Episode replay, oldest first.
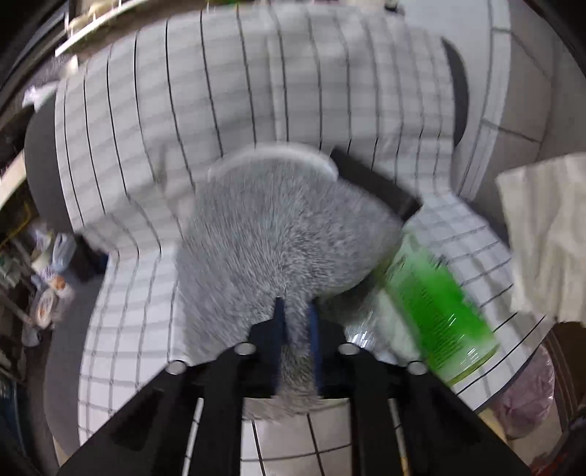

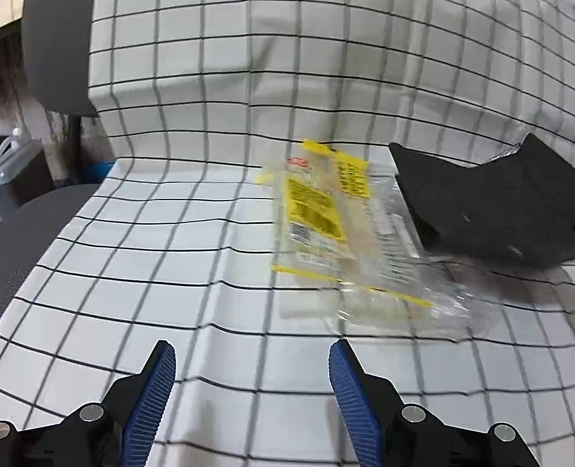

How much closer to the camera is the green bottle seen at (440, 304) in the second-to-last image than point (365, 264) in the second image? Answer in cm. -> 7.0 centimetres
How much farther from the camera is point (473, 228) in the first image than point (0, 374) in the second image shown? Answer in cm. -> 15.6 centimetres
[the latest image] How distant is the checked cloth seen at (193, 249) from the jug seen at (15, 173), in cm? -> Approximately 72.0 centimetres
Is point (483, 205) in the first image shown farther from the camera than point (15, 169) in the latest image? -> No
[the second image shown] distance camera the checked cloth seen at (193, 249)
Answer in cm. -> Approximately 26.5 centimetres
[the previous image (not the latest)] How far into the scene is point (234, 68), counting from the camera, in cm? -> Approximately 19.5 centimetres
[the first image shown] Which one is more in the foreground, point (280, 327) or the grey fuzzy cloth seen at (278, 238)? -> Point (280, 327)
